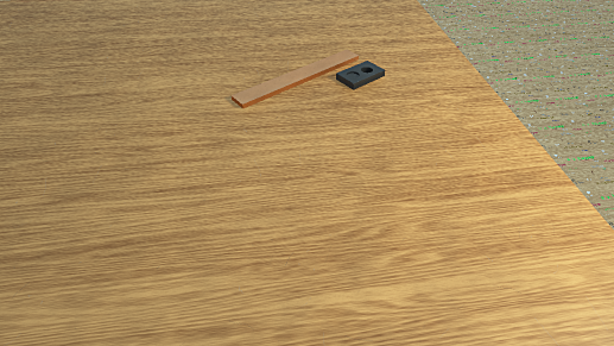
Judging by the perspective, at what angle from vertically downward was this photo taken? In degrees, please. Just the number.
47
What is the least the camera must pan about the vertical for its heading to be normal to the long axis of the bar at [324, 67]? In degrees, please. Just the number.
39
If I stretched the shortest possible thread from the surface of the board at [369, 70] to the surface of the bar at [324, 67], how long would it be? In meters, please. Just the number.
0.03
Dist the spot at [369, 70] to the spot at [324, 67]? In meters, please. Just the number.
0.08
